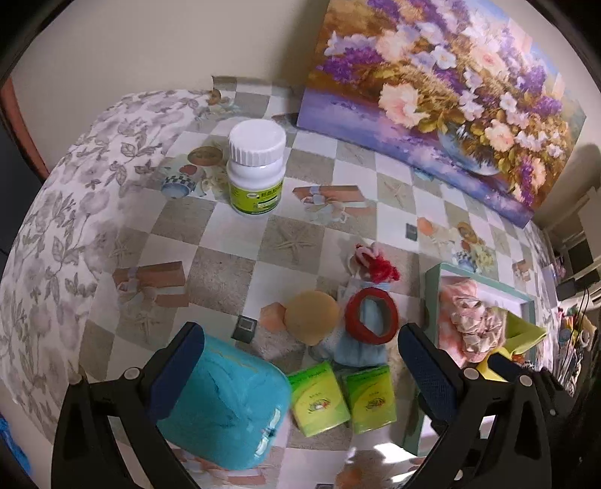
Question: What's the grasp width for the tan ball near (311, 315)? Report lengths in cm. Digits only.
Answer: 5.1

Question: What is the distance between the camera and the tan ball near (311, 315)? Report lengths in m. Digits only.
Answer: 0.202

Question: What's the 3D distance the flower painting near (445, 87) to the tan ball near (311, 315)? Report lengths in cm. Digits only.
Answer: 38.3

